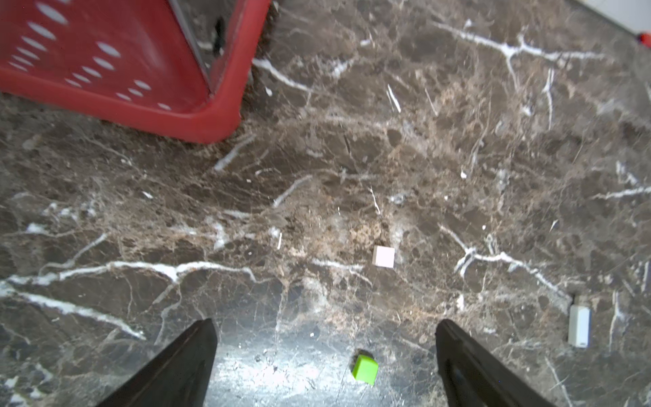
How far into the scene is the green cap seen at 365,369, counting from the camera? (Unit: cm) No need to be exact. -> 20
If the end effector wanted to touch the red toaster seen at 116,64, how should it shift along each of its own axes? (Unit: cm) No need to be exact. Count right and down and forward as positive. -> (-9, -9, +5)
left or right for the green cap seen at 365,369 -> right
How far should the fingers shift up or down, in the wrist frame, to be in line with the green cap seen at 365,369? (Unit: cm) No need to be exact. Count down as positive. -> +12
